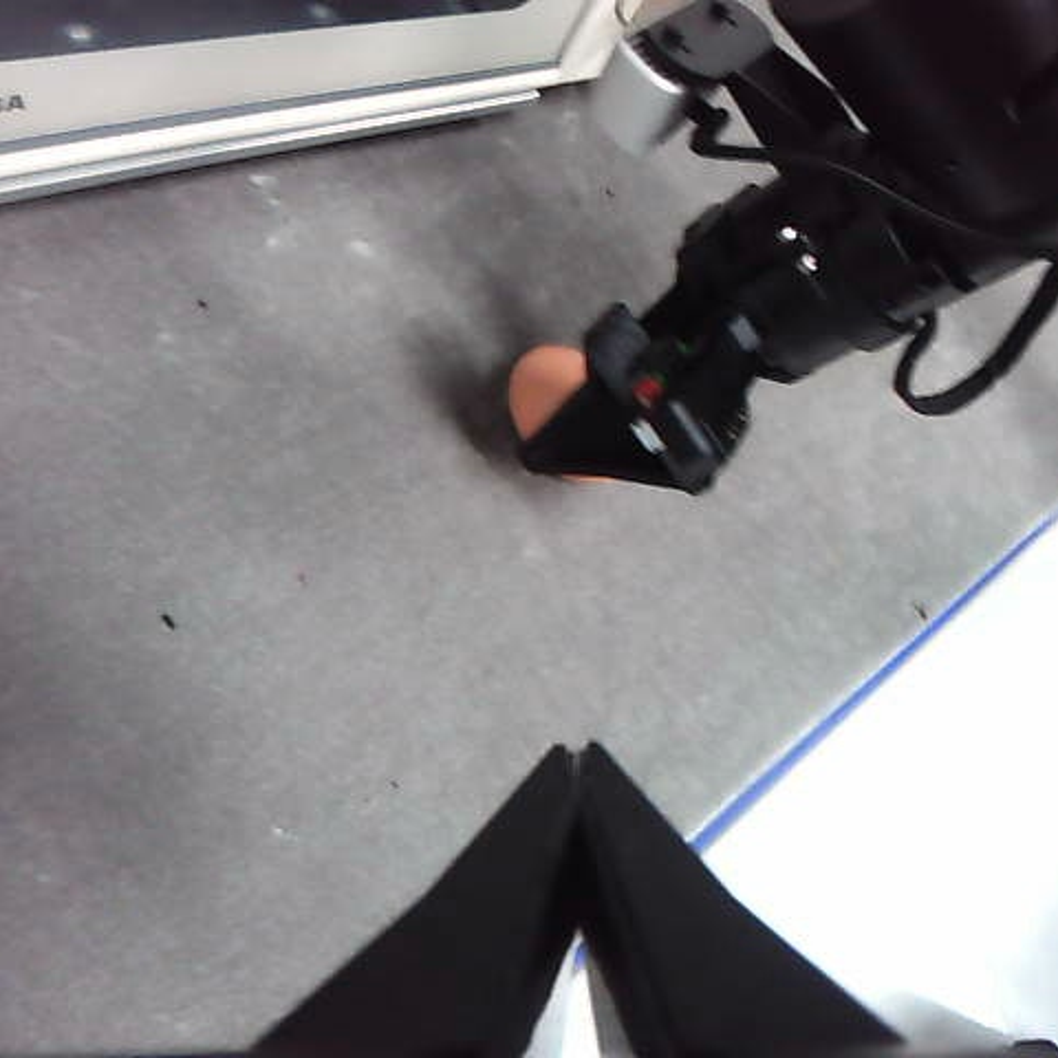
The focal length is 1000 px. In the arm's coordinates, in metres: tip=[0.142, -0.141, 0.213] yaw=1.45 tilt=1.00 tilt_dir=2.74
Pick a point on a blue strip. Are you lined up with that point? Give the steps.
Blue strip: at (746, 799)
Going straight down, the gripper lands at: (295, 1009)
Gap right in the image: about 0.153 m
Gap up in the image: about 0.078 m
Image right, in the arm's axes = (cos(yaw), sin(yaw)) = (cos(1.45), sin(1.45)) = (0.121, 0.993)
Image up, in the arm's axes = (-sin(yaw), cos(yaw)) = (-0.993, 0.121)
Move = gap right * image right + gap up * image up = 0.153 * (0.121, 0.993) + 0.078 * (-0.993, 0.121) = (-0.059, 0.161) m
New position = tip + move = (0.142, -0.141) + (-0.059, 0.161) = (0.083, 0.020) m
Distance to move = sqrt((-0.059)^2 + 0.161^2) = 0.171 m
Lined up (within 0.02 m)? 0.171 >= 0.02, so no
